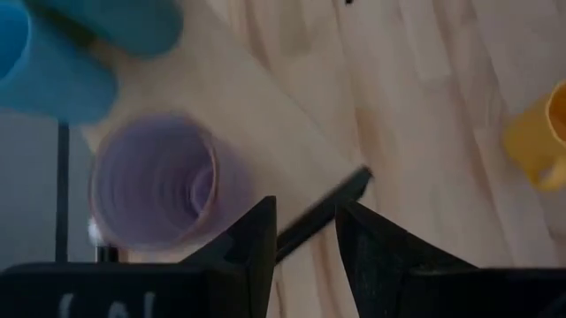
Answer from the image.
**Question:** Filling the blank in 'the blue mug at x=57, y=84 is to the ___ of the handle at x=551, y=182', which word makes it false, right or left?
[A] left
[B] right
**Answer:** [B]

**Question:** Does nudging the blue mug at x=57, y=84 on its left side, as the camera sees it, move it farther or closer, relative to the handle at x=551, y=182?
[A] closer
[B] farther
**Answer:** [A]

